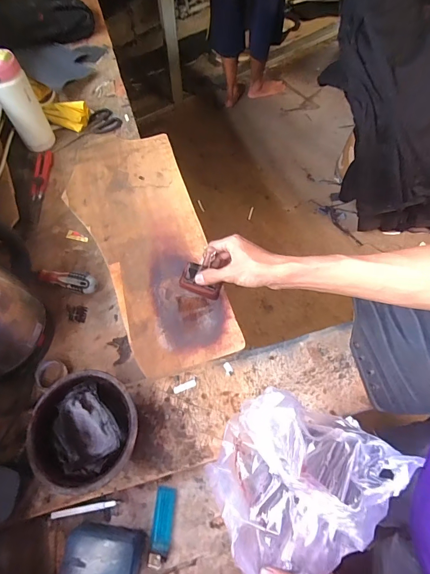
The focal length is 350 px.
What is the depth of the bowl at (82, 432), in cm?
47.1
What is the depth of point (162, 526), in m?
0.435
